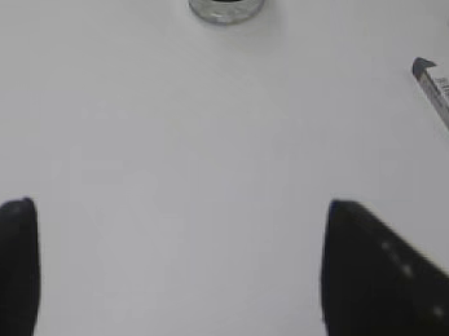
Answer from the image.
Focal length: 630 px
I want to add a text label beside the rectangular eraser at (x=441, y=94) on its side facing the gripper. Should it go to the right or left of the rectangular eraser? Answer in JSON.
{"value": "left"}

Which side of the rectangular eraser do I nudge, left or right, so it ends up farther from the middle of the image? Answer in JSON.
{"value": "left"}

